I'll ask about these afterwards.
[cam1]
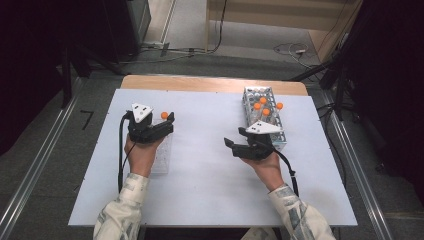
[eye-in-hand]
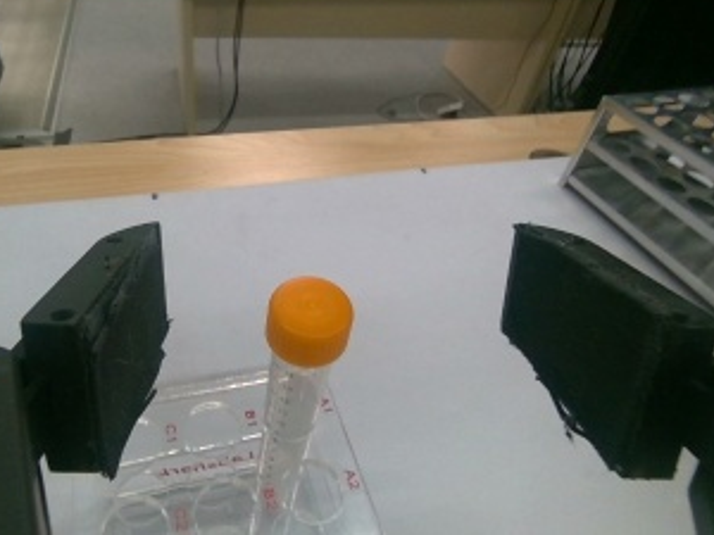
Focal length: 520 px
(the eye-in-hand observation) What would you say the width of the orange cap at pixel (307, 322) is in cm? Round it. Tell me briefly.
roughly 2 cm
